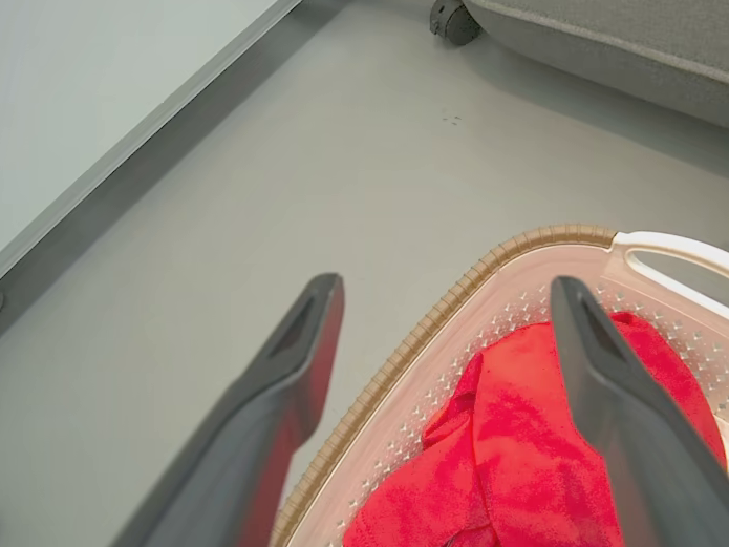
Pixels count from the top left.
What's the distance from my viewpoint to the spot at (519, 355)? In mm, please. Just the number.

315

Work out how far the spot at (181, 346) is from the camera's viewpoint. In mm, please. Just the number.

510

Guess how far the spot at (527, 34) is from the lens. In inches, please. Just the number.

18.0

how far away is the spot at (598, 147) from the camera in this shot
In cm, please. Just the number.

48.1

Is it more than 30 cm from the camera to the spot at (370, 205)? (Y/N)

Y.

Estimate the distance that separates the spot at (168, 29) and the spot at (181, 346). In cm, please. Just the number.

32.0

